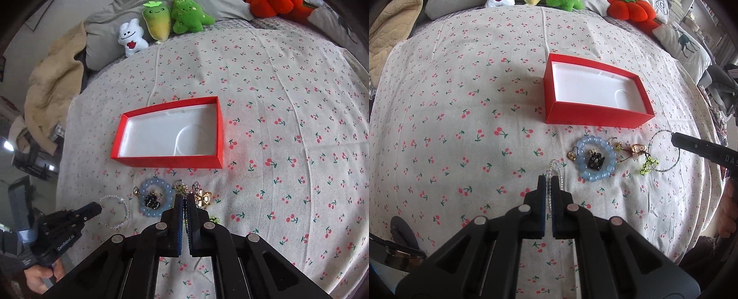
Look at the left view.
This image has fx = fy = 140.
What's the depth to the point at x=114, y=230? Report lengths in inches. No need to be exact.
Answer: 9 in from the camera.
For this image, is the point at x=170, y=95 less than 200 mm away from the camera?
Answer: Nope.
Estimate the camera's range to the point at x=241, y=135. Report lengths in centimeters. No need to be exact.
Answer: It's roughly 21 cm from the lens.
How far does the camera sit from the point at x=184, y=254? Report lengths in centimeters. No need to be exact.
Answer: The camera is 18 cm from the point at x=184, y=254.
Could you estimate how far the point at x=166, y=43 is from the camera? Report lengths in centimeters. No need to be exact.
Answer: It's 34 cm away.
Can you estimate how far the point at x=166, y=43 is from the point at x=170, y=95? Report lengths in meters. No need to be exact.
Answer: They're about 0.25 m apart.
